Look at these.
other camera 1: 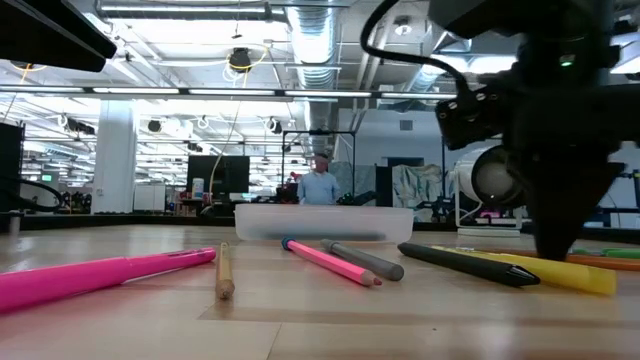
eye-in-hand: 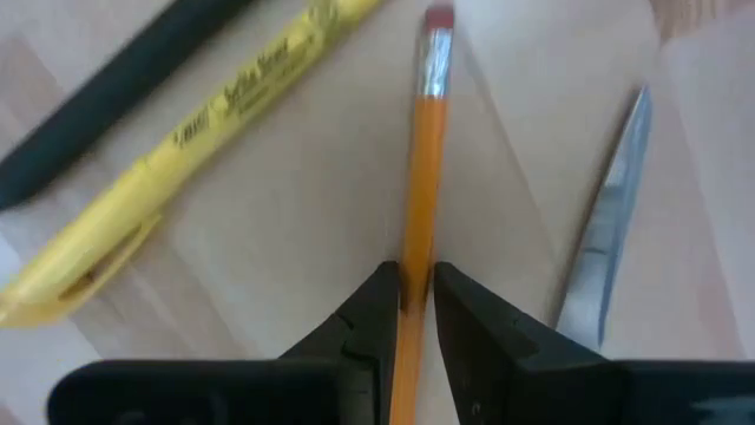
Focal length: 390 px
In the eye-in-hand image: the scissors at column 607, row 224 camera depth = 9.7 centimeters
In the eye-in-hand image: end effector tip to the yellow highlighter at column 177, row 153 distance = 6.8 centimeters
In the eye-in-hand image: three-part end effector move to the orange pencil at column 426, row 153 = 0.1 centimeters to the right; 3.7 centimeters up; 0.6 centimeters back
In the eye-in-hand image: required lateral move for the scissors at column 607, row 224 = right
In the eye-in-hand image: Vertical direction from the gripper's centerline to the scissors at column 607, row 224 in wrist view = up
